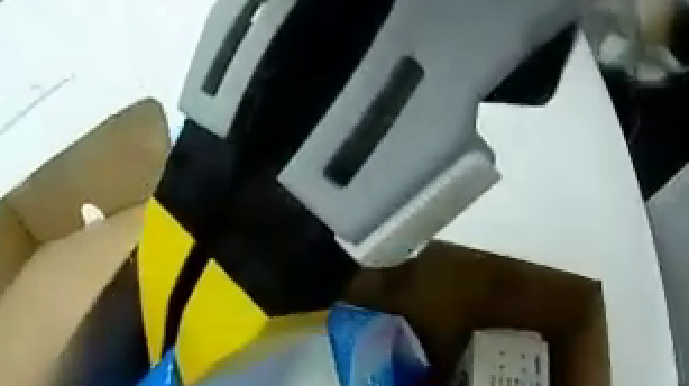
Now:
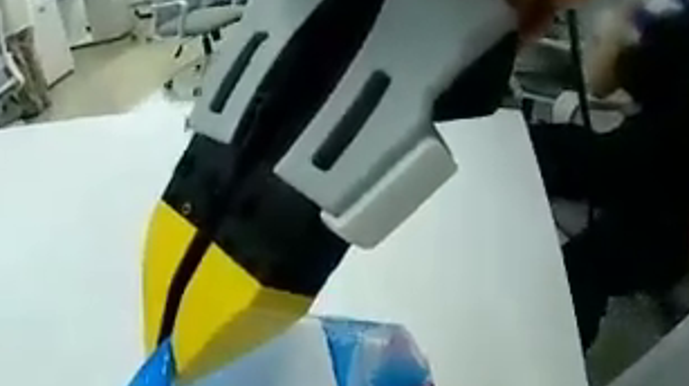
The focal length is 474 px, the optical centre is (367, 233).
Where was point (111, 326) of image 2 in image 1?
[163, 83]
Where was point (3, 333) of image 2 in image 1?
[42, 93]
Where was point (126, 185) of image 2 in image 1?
[194, 4]
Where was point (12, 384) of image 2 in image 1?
[41, 126]
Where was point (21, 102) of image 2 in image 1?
hidden
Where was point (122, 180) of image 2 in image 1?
[189, 2]
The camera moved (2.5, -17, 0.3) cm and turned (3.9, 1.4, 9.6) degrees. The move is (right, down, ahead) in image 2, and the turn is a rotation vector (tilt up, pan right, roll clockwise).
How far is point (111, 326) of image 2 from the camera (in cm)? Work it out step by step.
In image 1: (163, 83)
Lens distortion: too large to triangulate
Depth ~ 40.5 cm
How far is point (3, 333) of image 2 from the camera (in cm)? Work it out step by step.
In image 1: (42, 93)
Lens distortion: too large to triangulate
Depth ~ 39.6 cm
